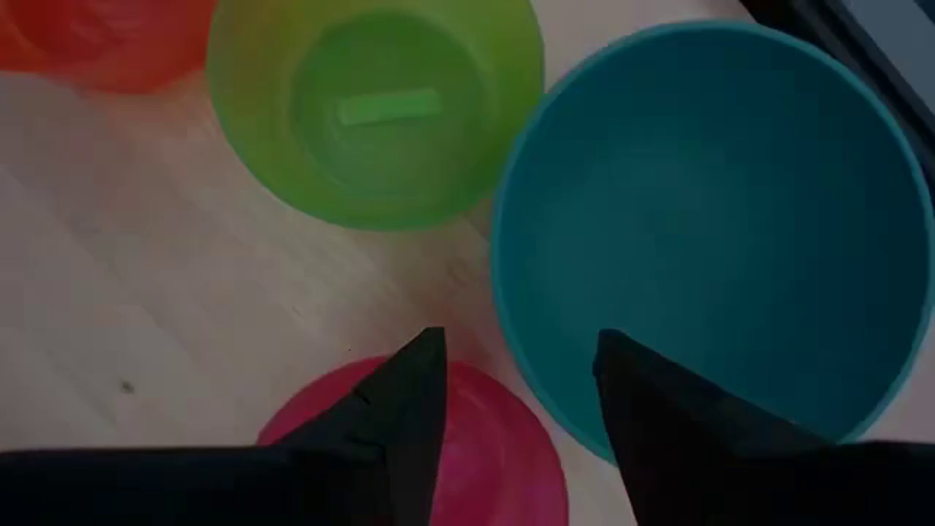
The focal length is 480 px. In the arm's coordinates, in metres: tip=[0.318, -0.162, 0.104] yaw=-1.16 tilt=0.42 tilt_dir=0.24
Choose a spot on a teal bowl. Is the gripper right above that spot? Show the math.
Teal bowl: at (712, 224)
Going straight down, the gripper lands at: (496, 332)
Offset right in the picture ~ 0.105 m
Offset up in the picture ~ 0.043 m
Picture right, in the arm's axes = (cos(yaw), sin(yaw)) = (cos(-1.16), sin(-1.16)) = (0.399, -0.917)
Picture up, in the arm's axes = (-sin(yaw), cos(yaw)) = (0.917, 0.399)
Move = offset right * picture right + offset up * picture up = 0.105 * (0.399, -0.917) + 0.043 * (0.917, 0.399) = (0.081, -0.079) m
New position = tip + move = (0.318, -0.162) + (0.081, -0.079) = (0.399, -0.241) m
Length of the move = sqrt(0.081**2 + (-0.079)**2) = 0.113 m
Lined up (within 0.02 m)? 0.113 >= 0.02, so no
